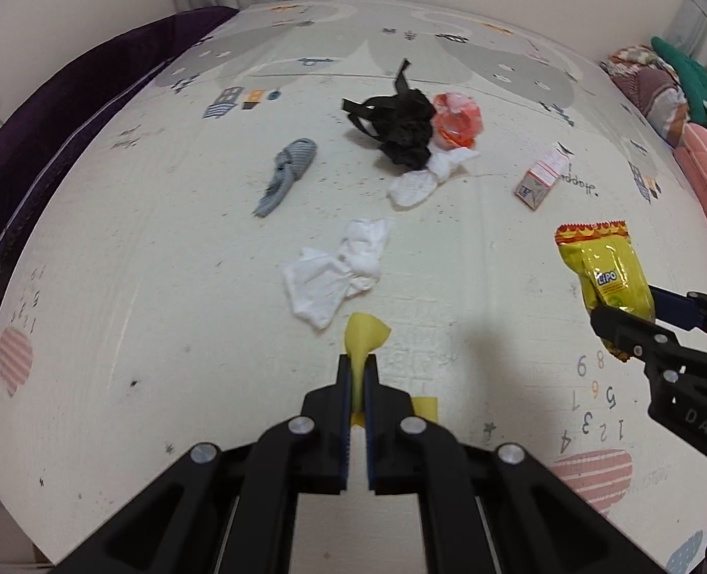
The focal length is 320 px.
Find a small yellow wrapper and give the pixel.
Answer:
(365,336)

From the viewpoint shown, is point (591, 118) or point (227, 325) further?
point (591, 118)

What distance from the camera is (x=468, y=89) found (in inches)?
18.51

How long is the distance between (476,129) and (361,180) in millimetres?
173

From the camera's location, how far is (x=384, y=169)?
0.374 metres

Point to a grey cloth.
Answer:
(286,170)

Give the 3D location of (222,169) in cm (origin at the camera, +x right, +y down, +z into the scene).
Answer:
(-17.6, -15.6, 37.5)

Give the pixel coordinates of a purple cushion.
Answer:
(49, 134)

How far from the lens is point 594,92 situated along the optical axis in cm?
59.0

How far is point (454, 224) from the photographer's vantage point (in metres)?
0.336

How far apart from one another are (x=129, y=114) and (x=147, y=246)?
0.446m

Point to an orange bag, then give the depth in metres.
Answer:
[458,118], 0.356 metres

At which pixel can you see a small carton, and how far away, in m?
[542, 182], 0.315 m

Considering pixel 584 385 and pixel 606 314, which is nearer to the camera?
pixel 606 314

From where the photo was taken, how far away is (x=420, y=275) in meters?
0.309

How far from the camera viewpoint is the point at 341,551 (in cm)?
19.7

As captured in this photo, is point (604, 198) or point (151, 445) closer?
point (151, 445)

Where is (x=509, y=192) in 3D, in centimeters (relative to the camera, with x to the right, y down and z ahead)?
(20.5, -12.4, 36.4)

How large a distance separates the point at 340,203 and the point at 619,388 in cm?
40.1

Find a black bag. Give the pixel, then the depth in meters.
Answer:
(401,124), 0.335 meters

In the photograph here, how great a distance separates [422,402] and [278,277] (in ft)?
0.723

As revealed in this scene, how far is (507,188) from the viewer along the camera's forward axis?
36.7 cm

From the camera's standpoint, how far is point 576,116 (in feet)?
1.571
